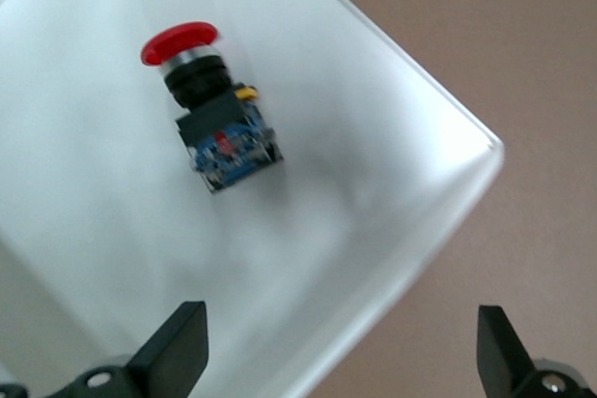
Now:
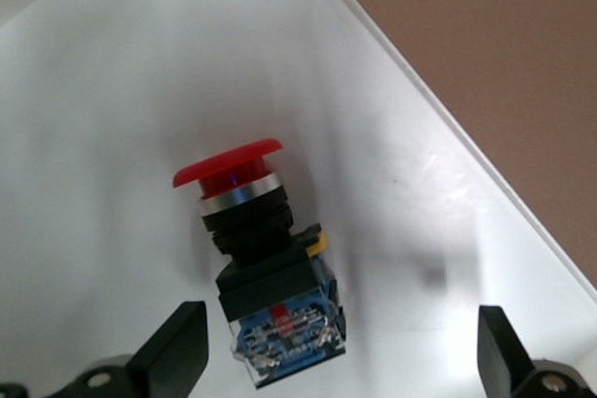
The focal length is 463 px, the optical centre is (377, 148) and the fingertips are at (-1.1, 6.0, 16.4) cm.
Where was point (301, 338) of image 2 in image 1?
[238, 154]
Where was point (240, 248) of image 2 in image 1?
[189, 95]
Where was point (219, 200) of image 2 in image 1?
[170, 63]
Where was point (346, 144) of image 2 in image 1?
[272, 31]
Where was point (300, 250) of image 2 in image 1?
[231, 93]
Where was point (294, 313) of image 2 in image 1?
[231, 137]
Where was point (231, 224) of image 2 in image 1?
[180, 78]
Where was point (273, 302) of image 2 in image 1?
[215, 130]
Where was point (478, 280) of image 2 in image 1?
[381, 115]
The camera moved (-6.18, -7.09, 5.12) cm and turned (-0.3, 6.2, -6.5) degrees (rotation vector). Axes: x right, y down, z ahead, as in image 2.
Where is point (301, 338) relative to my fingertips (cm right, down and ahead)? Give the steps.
In image 1: (238, 154)
Lens distortion: small
With the camera's turn undone = (238, 154) rotated by (0.3, -6.2, 6.5) degrees = (182, 132)
Shift in y = 132 − 338 = -206 px
Pixels from centre = 132 − 148 = -16 px
Depth = (focal length × move down − pixels from centre × move ahead) ÷ shift = (463 × (-7.09) − (-16) × 5.12) ÷ (-206) = (-3282.67 − (-81.92)) ÷ (-206) = -3200.75 ÷ (-206) = 15.5 cm
Right of the camera = (x − centre x) × depth ÷ focal length = (301 − 377) × 15.5 ÷ 463 = -2.5 cm
Down from the camera = (y − centre y) × depth ÷ focal length = (338 − 148) × 15.5 ÷ 463 = 6.4 cm
From the fingertips = (right, down, depth) − fingertips = (-2.5, 6.4, 15.5) − (-1.1, 6.0, 16.4) = (-1.4, 0.4, -0.9) cm
Between the fingers? yes
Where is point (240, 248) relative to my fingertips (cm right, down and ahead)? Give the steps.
In image 1: (189, 95)
Lens distortion: small
With the camera's turn undone = (189, 95) rotated by (0.3, -6.2, 6.5) degrees = (136, 65)
Shift in y = 65 − 248 = -183 px
Pixels from centre = 65 − 148 = -83 px
Depth = (focal length × move down − pixels from centre × move ahead) ÷ shift = (463 × (-7.09) − (-83) × 5.12) ÷ (-183) = (-3282.67 − (-424.96)) ÷ (-183) = -2857.71 ÷ (-183) = 15.6 cm
Right of the camera = (x − centre x) × depth ÷ focal length = (240 − 377) × 15.6 ÷ 463 = -4.6 cm
Down from the camera = (y − centre y) × depth ÷ focal length = (248 − 148) × 15.6 ÷ 463 = 3.4 cm
From the fingertips = (right, down, depth) − fingertips = (-4.6, 3.4, 15.6) − (-1.1, 6.0, 16.4) = (-3.5, -2.6, -0.8) cm
Between the fingers? no
